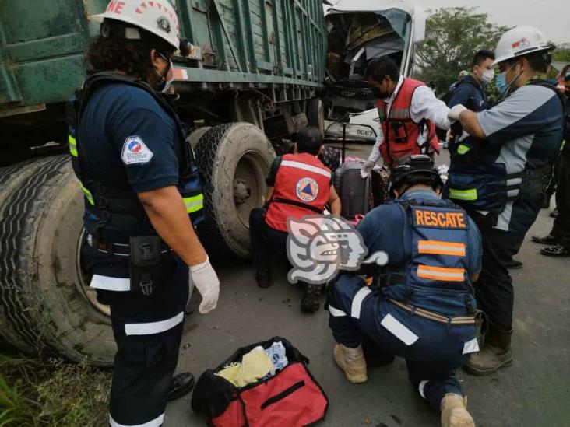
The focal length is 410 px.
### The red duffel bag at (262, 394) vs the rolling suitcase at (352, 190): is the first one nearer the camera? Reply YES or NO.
YES

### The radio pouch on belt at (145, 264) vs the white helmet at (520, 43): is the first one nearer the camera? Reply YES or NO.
YES

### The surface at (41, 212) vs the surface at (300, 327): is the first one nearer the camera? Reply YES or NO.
YES

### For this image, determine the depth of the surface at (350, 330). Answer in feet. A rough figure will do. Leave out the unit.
6

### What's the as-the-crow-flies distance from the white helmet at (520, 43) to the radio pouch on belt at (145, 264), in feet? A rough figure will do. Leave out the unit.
6

